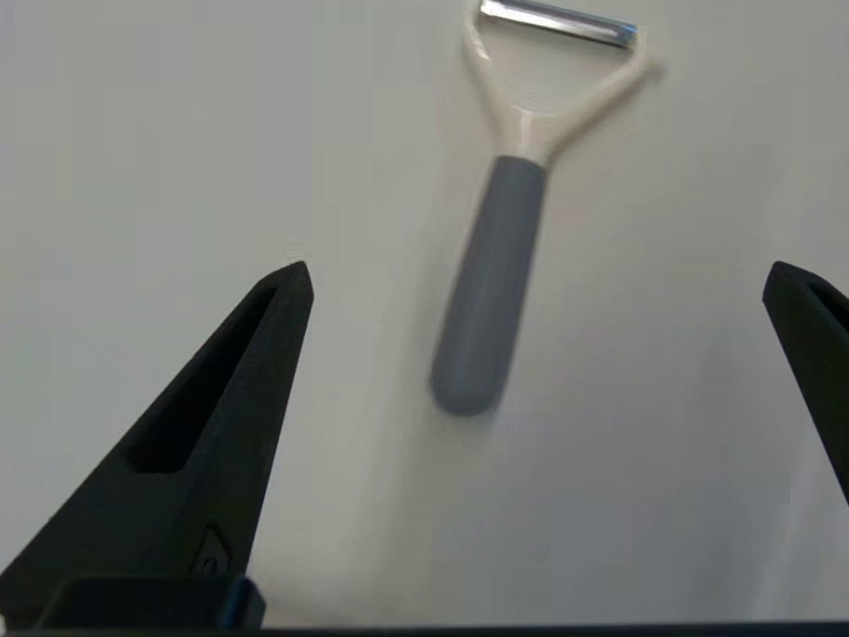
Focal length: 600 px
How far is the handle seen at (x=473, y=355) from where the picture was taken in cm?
around 18.9 cm
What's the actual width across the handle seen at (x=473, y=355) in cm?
around 2.2 cm
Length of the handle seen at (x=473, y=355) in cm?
around 8.5 cm
